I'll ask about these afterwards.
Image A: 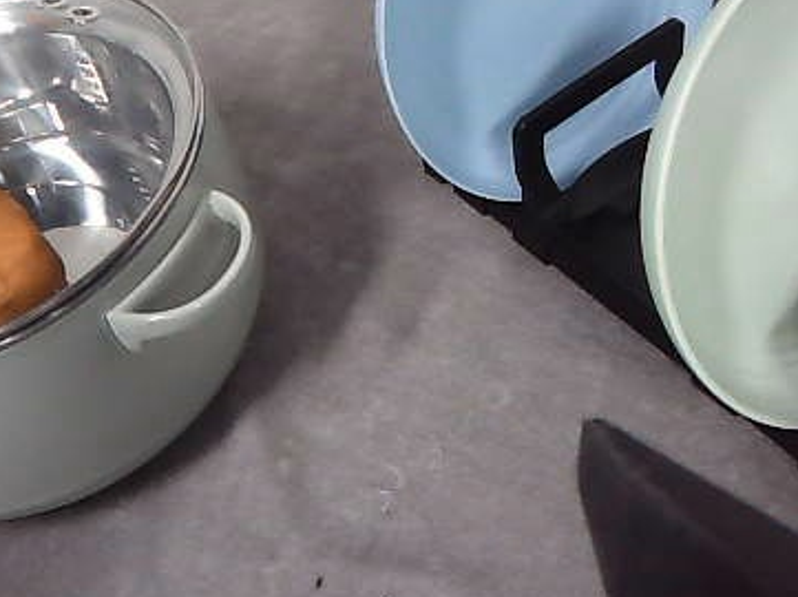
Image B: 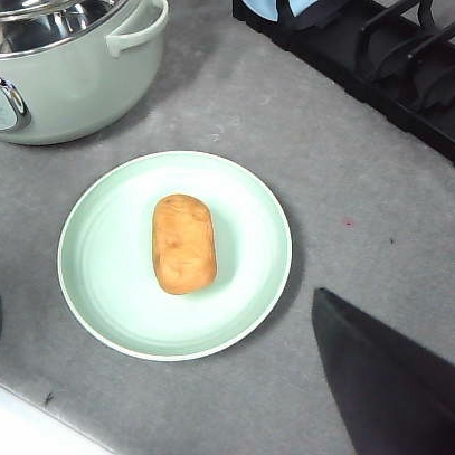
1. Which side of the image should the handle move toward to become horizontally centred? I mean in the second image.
Right.
